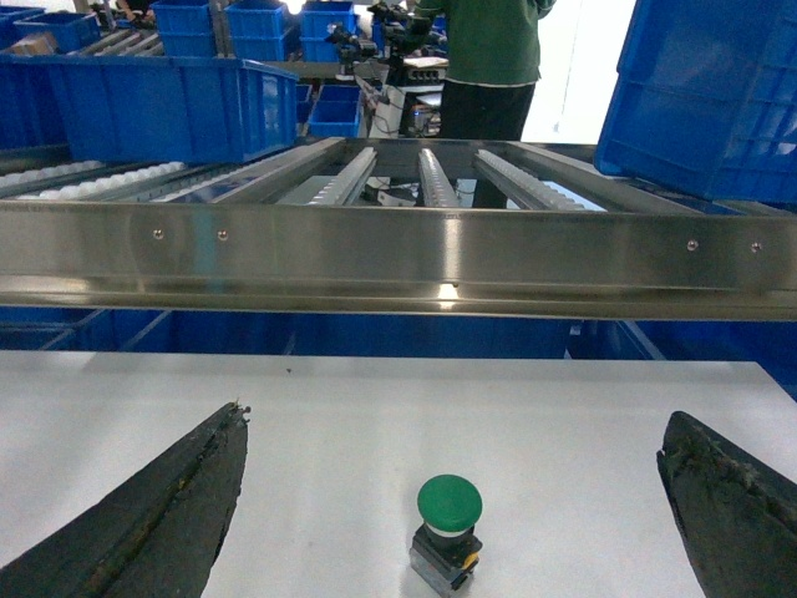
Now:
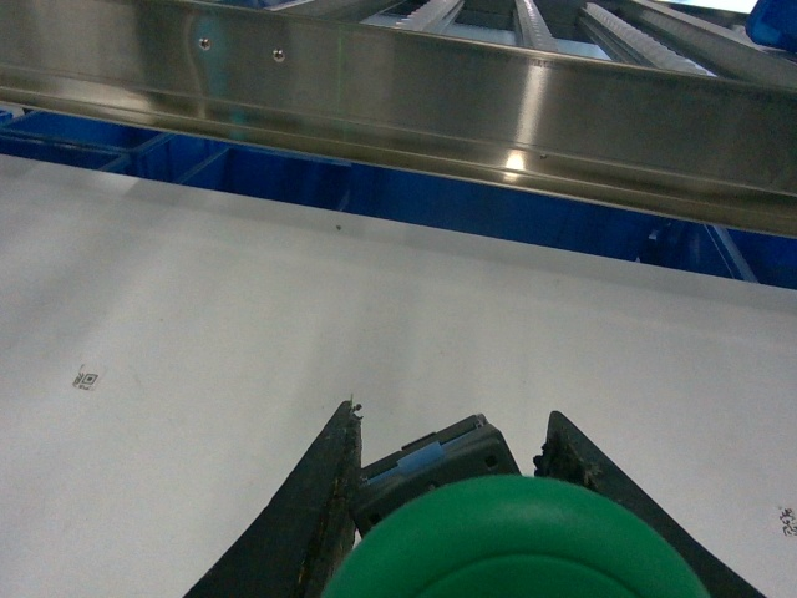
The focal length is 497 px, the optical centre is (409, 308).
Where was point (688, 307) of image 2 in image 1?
[605, 390]
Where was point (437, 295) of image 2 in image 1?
[386, 417]
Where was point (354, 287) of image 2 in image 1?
[309, 422]
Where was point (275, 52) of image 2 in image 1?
[220, 234]
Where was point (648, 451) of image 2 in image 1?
[595, 526]
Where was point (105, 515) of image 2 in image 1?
out of view
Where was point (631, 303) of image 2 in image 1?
[558, 395]
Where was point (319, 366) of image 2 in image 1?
[285, 502]
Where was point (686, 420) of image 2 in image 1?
[623, 491]
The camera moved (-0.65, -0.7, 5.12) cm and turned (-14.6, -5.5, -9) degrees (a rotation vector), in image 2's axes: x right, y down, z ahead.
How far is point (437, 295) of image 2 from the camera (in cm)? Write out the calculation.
Same point in image 1: (386, 417)
Lens distortion: small
Without the rotation = (386, 417) rotated by (14.6, 5.5, 9) degrees = (427, 288)
Parallax in x = 427 - 437 = -10 px
Pixels from centre = 427 - 409 = 18 px
Depth = (focal length * move right - pixels from centre * move ahead) / parallax = (497 * (-0.65) - 18 * 5.12) / (-10) = (-323.05 - 92.16) / (-10) = -415.21 / (-10) = 41.5 cm
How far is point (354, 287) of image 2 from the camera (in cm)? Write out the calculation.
Same point in image 1: (309, 422)
Lens distortion: small
Without the rotation = (309, 422) rotated by (14.6, 5.5, 9) degrees = (353, 280)
Parallax in y = 280 - 287 = -7 px, too small to triangulate
Depth ≈ 41.0 cm
